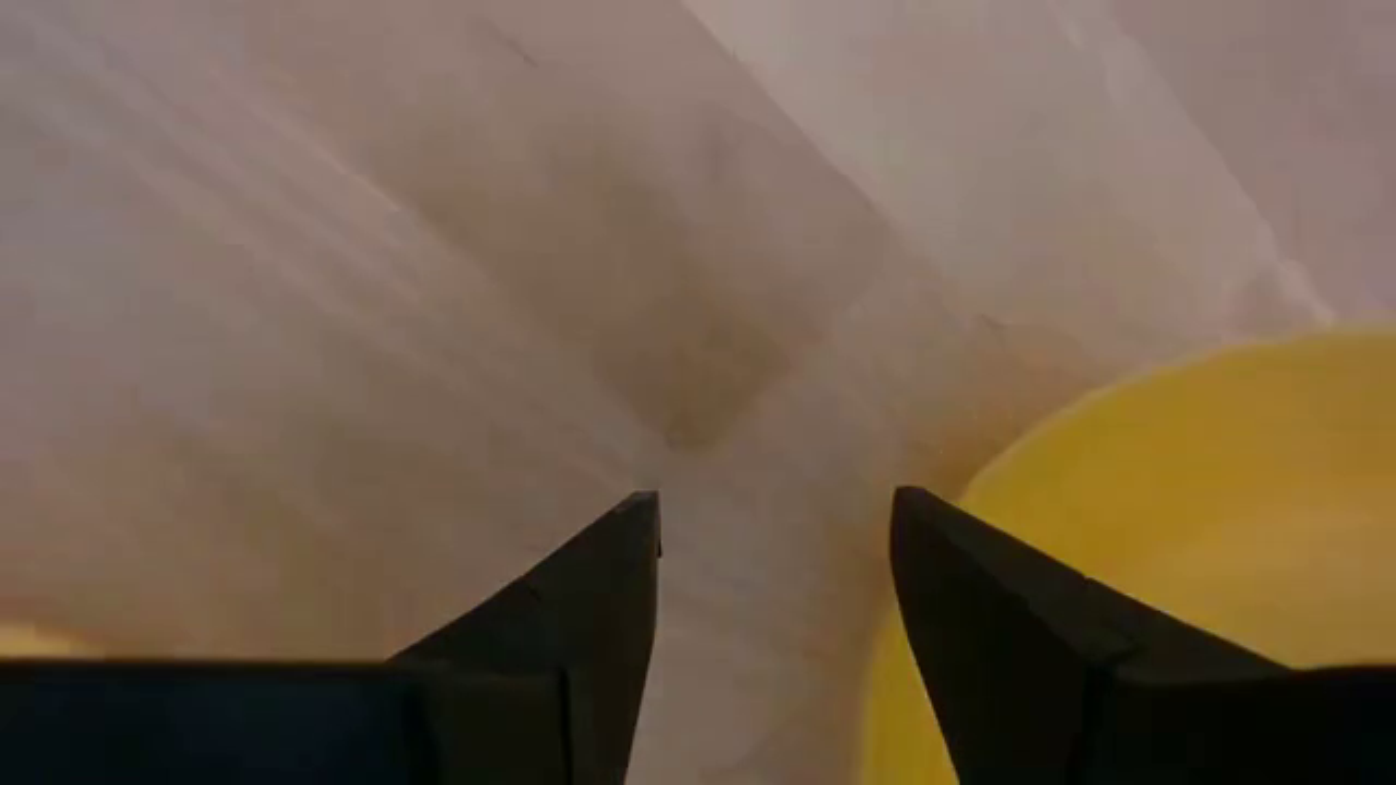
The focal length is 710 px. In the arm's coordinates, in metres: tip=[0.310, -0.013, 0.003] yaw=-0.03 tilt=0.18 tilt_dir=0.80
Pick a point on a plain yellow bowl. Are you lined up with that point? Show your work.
Plain yellow bowl: at (1200, 487)
Where the gripper would land: (748, 480)
Offset right in the image: about 0.085 m
Offset up in the image: about -0.003 m
Image right, in the arm's axes = (cos(yaw), sin(yaw)) = (cos(-0.03), sin(-0.03)) = (1.000, -0.030)
Image up, in the arm's axes = (-sin(yaw), cos(yaw)) = (0.030, 1.000)
Move = offset right * image right + offset up * image up = 0.085 * (1.000, -0.030) + (-0.003) * (0.030, 1.000) = (0.085, -0.006) m
Target = tip + move = (0.310, -0.013) + (0.085, -0.006) = (0.395, -0.019) m
Length of the move = sqrt(0.085^2 + (-0.006)^2) = 0.085 m
Lined up (within 0.02 m)? 0.085 >= 0.02, so no
